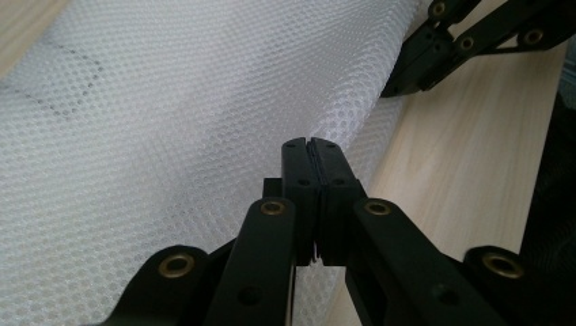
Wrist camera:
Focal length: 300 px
The camera is separated from the surface at [230, 211] by 133 mm.
The camera is separated from the surface at [112, 154] by 149 mm.
The camera is separated from the surface at [375, 227] by 67 mm.
The camera is separated from the surface at [383, 57] by 133 mm.
